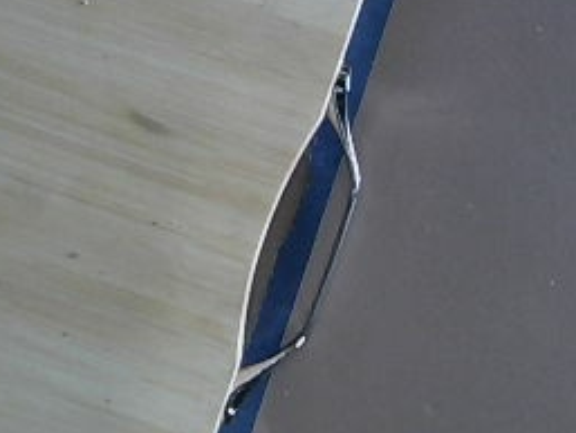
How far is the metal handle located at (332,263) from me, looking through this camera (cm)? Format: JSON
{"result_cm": 33.4}
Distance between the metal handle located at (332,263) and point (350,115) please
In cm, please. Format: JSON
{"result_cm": 4.8}
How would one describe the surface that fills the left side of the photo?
A pale, streaked flat surface
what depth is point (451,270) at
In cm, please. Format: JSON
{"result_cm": 33.3}
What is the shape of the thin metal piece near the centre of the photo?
It is a slender bar bent at both ends, with a long straight section in the middle.
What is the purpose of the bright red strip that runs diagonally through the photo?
The strip that runs diagonally through the photo is dark blue, not bright red.
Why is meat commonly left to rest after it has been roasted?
Resting allows the juices to settle within the meat, so that fewer are lost when it is carved.
